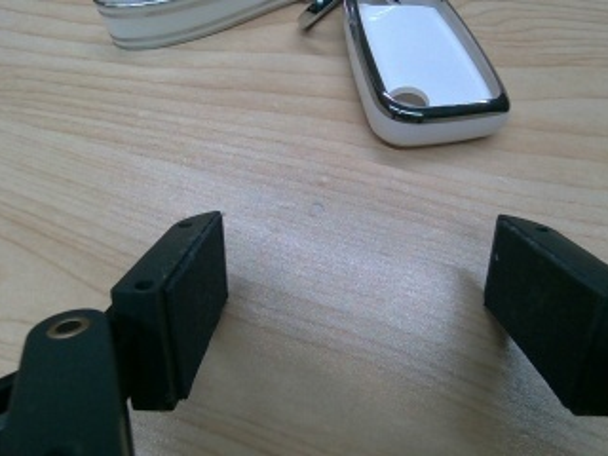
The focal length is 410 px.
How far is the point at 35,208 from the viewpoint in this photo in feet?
0.400

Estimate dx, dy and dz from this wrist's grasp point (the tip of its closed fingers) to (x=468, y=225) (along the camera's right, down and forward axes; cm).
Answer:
(3.2, -0.7, 0.2)

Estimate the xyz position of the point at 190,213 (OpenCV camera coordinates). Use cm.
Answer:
(-3.2, -0.4, 11.9)

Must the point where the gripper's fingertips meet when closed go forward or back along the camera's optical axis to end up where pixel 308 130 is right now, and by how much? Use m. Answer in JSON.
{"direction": "forward", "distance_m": 0.020}

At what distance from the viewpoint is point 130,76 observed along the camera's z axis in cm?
14.6

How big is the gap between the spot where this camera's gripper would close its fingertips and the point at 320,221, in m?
0.013

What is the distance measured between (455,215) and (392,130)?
3.1cm

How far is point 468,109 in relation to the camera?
0.378 ft

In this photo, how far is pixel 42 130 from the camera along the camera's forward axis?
0.136m

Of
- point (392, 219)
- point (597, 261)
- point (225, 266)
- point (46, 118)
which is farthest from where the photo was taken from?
point (46, 118)

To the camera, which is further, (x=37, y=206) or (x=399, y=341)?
(x=37, y=206)

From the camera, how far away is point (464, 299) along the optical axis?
0.341 ft

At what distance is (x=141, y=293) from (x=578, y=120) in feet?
0.462

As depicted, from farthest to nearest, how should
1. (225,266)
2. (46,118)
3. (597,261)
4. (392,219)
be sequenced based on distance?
(46,118), (392,219), (225,266), (597,261)

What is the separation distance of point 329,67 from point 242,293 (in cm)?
8.7

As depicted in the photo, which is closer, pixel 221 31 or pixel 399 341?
pixel 399 341

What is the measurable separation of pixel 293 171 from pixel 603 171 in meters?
0.094

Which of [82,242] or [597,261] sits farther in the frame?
[82,242]

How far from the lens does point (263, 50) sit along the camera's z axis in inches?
5.93

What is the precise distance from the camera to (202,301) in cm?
7.8

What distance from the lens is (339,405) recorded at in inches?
3.67

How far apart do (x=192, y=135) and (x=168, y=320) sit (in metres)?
0.082

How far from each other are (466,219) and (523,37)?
8.6 centimetres

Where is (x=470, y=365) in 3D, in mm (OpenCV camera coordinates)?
(40, 33, 96)

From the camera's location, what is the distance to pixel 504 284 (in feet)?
0.273

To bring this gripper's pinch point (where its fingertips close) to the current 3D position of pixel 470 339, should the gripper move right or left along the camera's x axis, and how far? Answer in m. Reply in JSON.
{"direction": "right", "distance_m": 0.027}

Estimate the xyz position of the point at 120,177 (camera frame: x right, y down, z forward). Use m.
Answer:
(-0.055, -0.015, 0.126)
